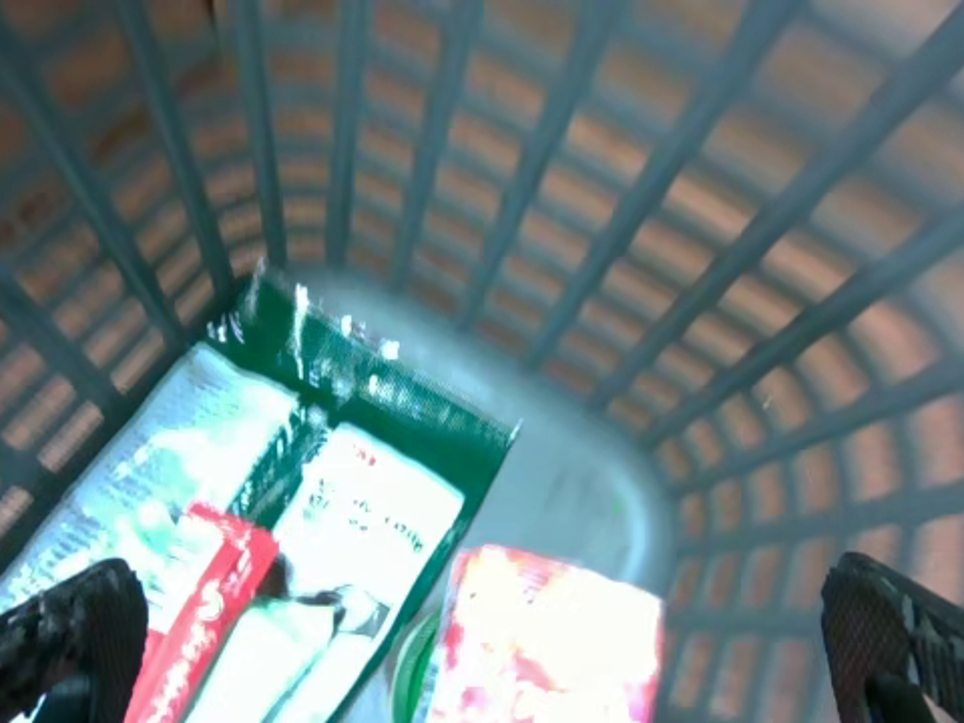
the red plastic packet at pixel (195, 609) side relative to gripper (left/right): left
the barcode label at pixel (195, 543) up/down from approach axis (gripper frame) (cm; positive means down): 7
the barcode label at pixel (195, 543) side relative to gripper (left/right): left
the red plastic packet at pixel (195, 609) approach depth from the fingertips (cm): 8
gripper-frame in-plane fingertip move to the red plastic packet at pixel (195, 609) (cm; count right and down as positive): [-9, 9]
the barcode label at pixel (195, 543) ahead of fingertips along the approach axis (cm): 9
